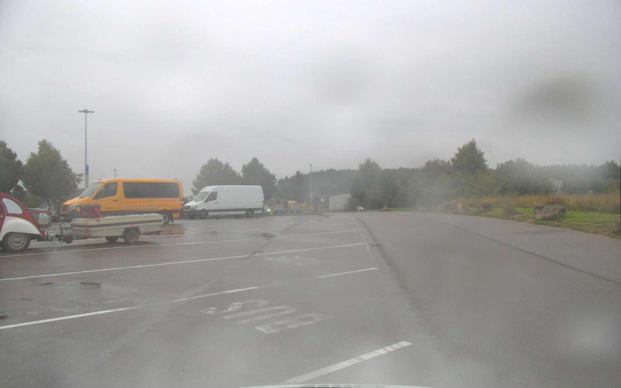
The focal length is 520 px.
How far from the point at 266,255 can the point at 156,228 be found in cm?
463

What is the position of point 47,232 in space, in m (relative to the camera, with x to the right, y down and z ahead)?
(-6.99, 1.05, 13.62)

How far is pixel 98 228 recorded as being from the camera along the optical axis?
14187 millimetres

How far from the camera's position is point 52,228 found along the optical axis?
544 inches

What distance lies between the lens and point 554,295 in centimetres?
719

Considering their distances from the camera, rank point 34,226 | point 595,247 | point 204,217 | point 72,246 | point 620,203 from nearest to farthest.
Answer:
point 595,247
point 34,226
point 72,246
point 620,203
point 204,217

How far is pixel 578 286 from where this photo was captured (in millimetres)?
7621

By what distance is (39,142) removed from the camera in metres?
43.7

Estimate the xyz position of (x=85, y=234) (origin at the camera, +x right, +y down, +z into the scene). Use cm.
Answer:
(-634, 115, 1442)

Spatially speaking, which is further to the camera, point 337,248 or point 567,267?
point 337,248

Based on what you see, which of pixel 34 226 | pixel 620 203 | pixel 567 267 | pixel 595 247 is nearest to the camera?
pixel 567 267

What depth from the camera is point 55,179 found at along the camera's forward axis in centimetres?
4276

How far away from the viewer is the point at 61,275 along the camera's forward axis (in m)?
9.54

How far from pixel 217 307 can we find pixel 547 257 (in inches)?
291

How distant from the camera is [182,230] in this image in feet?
90.8

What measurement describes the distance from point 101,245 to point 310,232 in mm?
7235

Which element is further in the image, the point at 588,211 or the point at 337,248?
the point at 588,211

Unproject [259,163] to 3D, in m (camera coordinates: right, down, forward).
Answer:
(-5.61, -2.60, 52.02)

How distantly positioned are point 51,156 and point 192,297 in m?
41.4

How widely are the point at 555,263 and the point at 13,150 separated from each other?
39.0 meters

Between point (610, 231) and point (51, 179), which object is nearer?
point (610, 231)

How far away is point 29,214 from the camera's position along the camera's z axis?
43.5 feet

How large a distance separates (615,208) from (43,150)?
41.6 m
